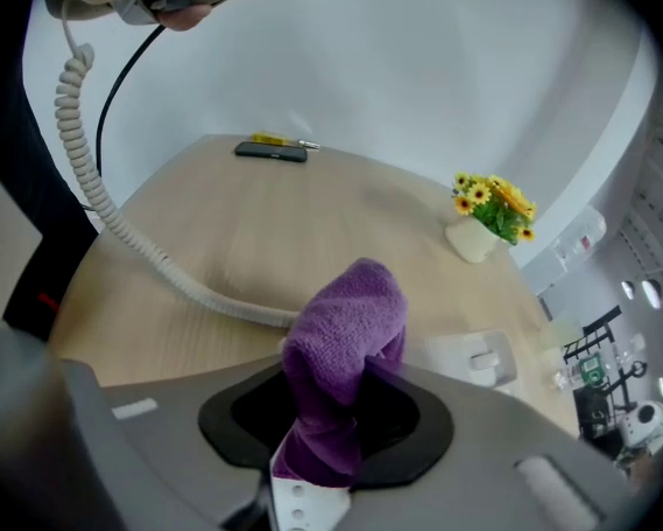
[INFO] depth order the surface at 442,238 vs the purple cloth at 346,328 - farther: the surface at 442,238
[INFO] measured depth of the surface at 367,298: 9.5 centimetres
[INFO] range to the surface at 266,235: 21.4 centimetres
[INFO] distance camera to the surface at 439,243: 31.8 centimetres
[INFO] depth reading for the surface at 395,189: 42.2 centimetres
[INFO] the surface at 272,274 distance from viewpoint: 18.2 centimetres
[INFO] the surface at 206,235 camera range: 19.1 centimetres
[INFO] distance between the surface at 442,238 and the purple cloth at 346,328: 35.0 centimetres
